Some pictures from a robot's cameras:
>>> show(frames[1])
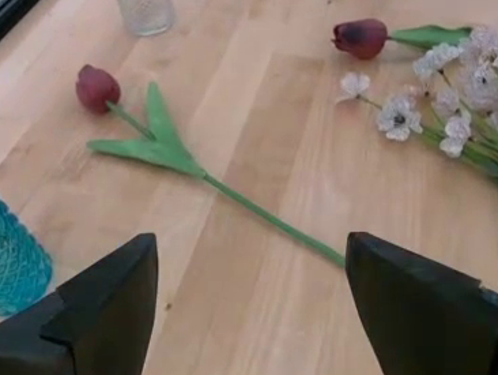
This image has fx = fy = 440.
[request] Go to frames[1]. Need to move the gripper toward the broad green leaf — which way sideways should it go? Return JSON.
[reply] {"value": "right"}
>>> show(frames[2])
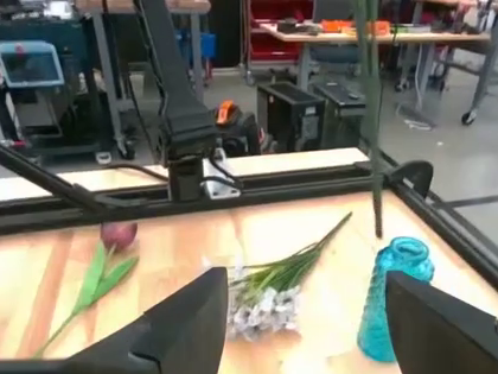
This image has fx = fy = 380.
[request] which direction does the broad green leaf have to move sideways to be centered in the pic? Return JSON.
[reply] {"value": "right"}
